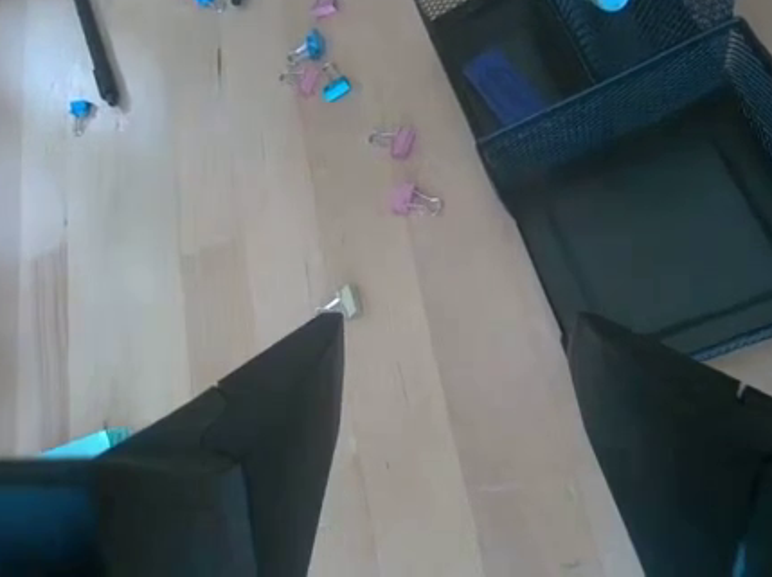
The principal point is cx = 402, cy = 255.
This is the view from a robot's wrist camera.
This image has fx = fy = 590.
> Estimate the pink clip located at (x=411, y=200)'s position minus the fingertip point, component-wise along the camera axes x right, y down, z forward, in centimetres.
(-0.4, -4.5, 18.1)
